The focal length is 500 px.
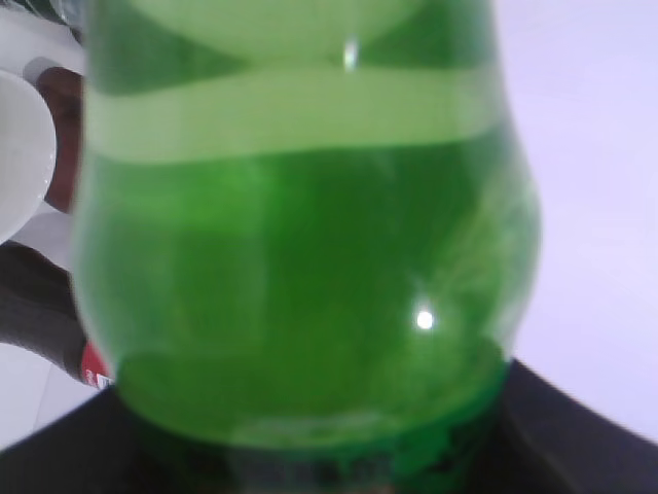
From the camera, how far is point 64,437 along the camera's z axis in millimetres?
67

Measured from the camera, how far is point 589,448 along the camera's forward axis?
0.062 m

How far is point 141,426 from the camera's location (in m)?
0.070

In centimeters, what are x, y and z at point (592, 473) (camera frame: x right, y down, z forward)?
(2.9, 2.7, 5.6)

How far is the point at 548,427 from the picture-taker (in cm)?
6.8

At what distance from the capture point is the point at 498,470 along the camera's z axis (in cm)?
6.3

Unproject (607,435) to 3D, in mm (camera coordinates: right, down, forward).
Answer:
(36, 27, 66)

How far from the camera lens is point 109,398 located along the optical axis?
0.077 m

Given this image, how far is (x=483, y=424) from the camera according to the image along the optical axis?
0.071 metres

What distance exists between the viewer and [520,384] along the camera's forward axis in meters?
0.080

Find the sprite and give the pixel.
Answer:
(299, 258)

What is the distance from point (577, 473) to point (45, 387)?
47.6 centimetres
